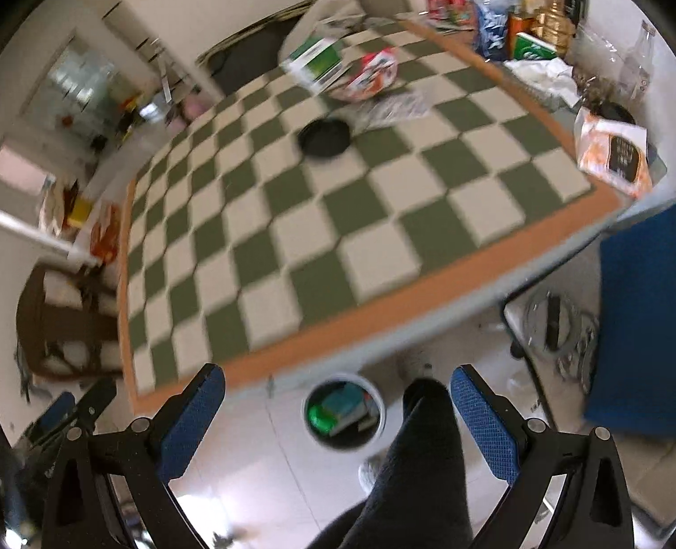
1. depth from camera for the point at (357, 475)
roughly 86.6 cm
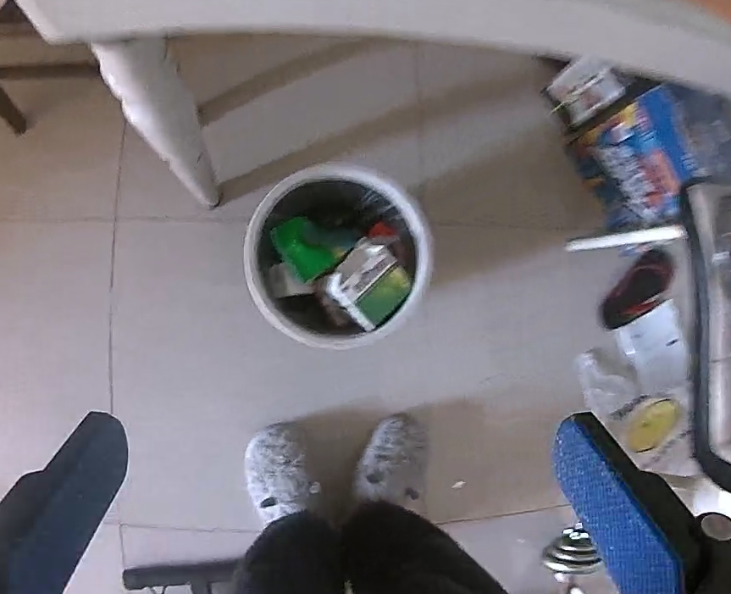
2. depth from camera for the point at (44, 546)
roughly 7.3 cm
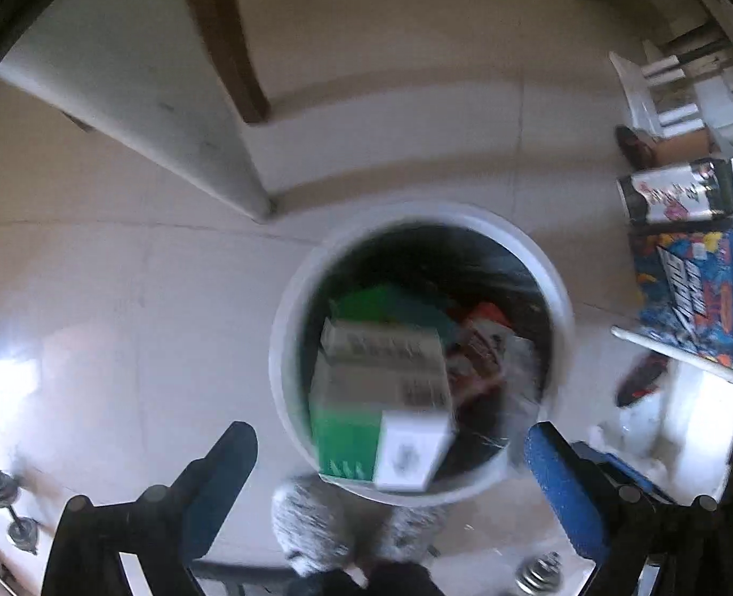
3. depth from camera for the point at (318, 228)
roughly 48.2 cm
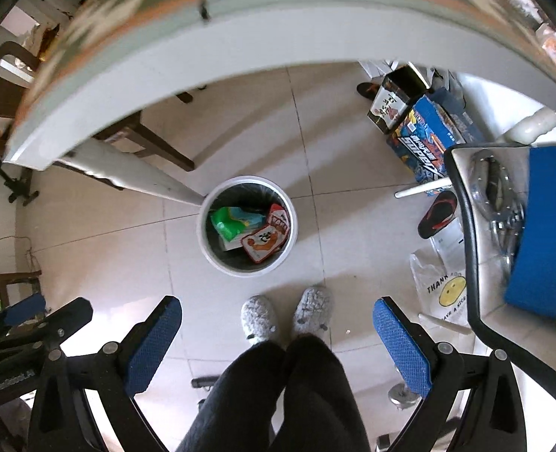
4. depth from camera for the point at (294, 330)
roughly 72.0 cm
